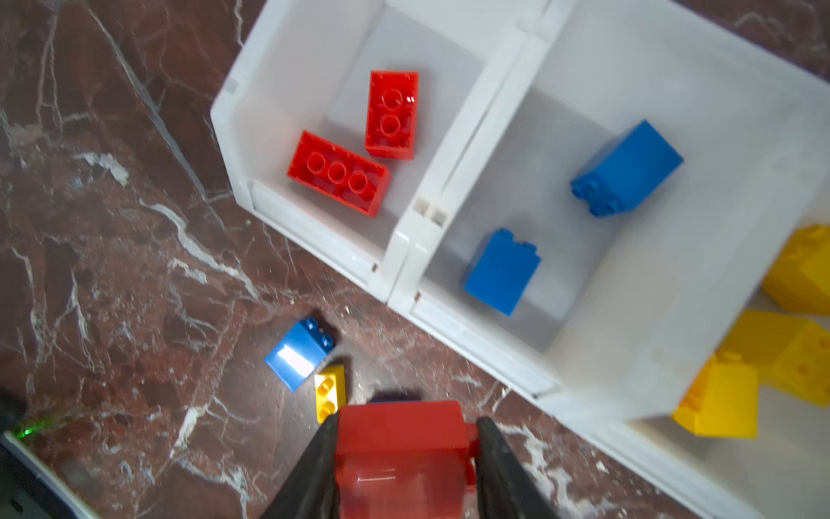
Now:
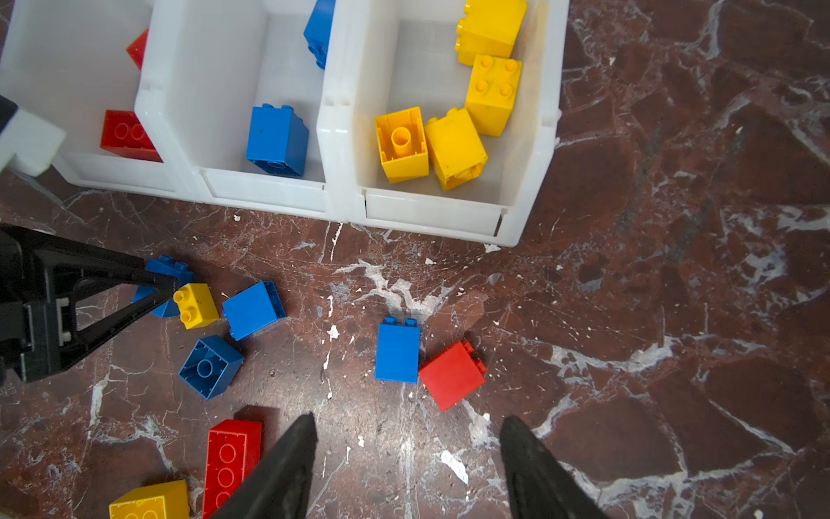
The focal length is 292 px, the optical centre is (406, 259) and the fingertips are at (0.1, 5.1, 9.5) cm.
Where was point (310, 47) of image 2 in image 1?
[575, 187]
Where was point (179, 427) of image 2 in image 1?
[268, 493]
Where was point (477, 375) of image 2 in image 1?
out of view
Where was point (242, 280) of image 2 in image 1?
[384, 380]
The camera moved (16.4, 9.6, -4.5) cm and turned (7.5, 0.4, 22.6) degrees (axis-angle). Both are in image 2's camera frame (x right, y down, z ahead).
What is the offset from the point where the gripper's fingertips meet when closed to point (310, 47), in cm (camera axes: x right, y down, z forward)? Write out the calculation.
In image 1: (575, 187)
Lens distortion: small
Without the rotation = (575, 187) rotated by (-7.5, -0.4, -22.6) degrees = (535, 170)
Shift in x = 535 - 310 = 225 px
Pixels from centre = 535 - 406 = 129 px
Depth = (focal length * move right - pixels from centre * move ahead) / shift = (292 * 16.4 - 129 * (-4.5)) / 225 = (4788.8 - (-580.5)) / 225 = 5369.3 / 225 = 23.9 cm
Right of the camera ≈ -7.9 cm
Down from the camera ≈ -16.2 cm
Offset = (right, down, depth) - fingertips = (-7.9, -16.2, 23.9) - (0.1, 5.1, 9.5) = (-8.0, -21.3, 14.4) cm
Between the fingers? no
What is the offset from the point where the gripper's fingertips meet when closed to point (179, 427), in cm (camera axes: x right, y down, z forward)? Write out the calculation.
In image 1: (268, 493)
Lens distortion: small
Without the rotation = (268, 493) rotated by (-7.5, -0.4, -22.6) degrees = (369, 607)
Shift in x = 369 - 179 = 190 px
Pixels from centre = 369 - 406 = -37 px
Depth = (focal length * move right - pixels from centre * move ahead) / shift = (292 * 16.4 - (-37) * (-4.5)) / 190 = (4788.8 - 166.5) / 190 = 4622.3 / 190 = 24.3 cm
Right of the camera ≈ -18.9 cm
Down from the camera ≈ 13.0 cm
Offset = (right, down, depth) - fingertips = (-18.9, 13.0, 24.3) - (0.1, 5.1, 9.5) = (-19.0, 7.9, 14.8) cm
Between the fingers? no
